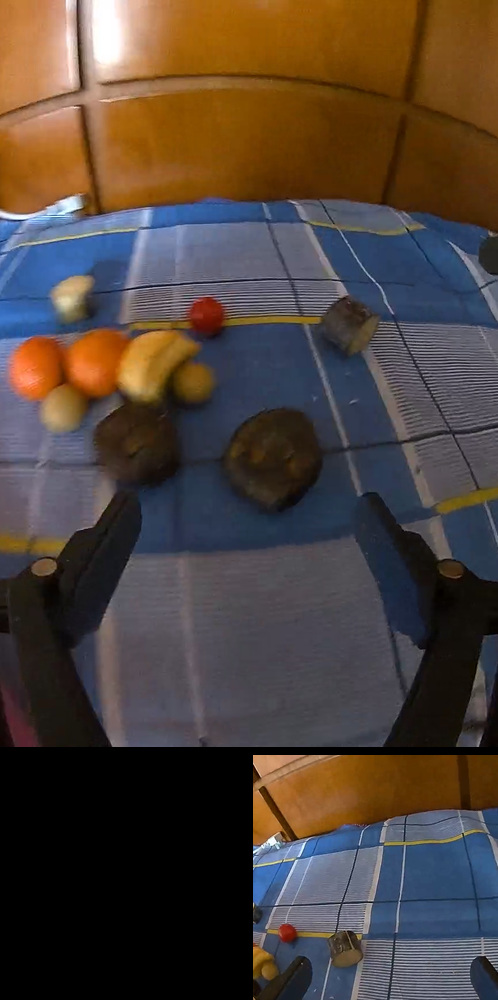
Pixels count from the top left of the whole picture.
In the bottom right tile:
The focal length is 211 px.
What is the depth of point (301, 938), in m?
0.26
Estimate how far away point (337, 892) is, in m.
0.29
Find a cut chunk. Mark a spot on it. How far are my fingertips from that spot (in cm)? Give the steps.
Where the fingertips would meet: pixel (392, 954), depth ≈ 12.9 cm
Cut chunk: pixel (346, 949), depth ≈ 20.5 cm
Forward = object depth − fingertip depth = 20.5 − 12.9 = 7.6 cm
Right of the fingertips ≈ -4.6 cm
Down from the fingertips ≈ 1.7 cm
Straight-line distance = √(forward² + right² + down²) = √(7.6² + (-4.6)² + 1.7²) = 9.0 cm
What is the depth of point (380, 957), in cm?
22.2
